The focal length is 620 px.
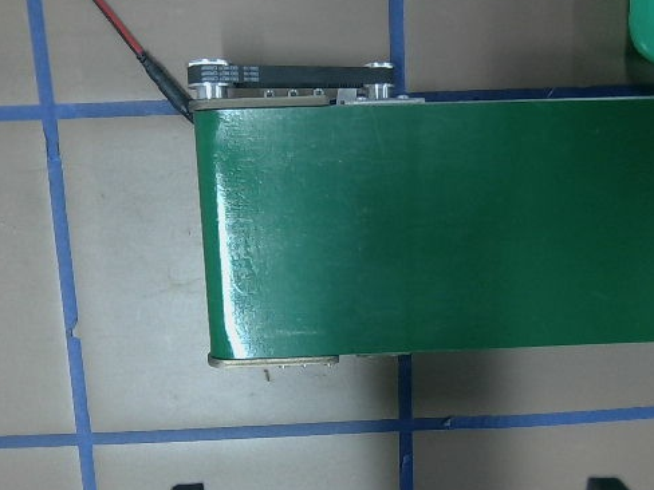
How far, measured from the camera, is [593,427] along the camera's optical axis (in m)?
0.47

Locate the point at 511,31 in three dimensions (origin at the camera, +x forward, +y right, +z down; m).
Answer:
(0.424, 0.125, -0.145)

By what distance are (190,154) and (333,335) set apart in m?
0.16

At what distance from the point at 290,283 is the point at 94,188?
0.544 feet

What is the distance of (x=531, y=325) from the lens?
1.243 feet

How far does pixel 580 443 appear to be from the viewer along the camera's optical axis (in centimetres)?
46.8

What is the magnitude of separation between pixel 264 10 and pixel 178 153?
113 millimetres

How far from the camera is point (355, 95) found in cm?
38.7

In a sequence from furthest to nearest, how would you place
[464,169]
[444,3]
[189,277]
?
[189,277] > [444,3] > [464,169]

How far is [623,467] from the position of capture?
0.47 m

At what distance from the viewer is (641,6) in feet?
1.32

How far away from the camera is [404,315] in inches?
14.86

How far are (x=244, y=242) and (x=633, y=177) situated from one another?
0.24 m

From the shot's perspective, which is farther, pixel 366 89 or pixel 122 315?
pixel 122 315

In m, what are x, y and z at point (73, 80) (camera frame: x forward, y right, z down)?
(0.428, -0.171, -0.111)

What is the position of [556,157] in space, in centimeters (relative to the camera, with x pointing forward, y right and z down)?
(36.6, 13.6, -5.2)

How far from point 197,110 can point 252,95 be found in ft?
0.11

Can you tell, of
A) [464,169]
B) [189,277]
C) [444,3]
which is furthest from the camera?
[189,277]

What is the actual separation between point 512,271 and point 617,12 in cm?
19.9

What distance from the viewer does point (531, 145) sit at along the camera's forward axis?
0.36 m

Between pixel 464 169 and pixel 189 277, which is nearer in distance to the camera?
pixel 464 169

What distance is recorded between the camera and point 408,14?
0.42 m

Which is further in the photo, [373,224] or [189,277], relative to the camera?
[189,277]
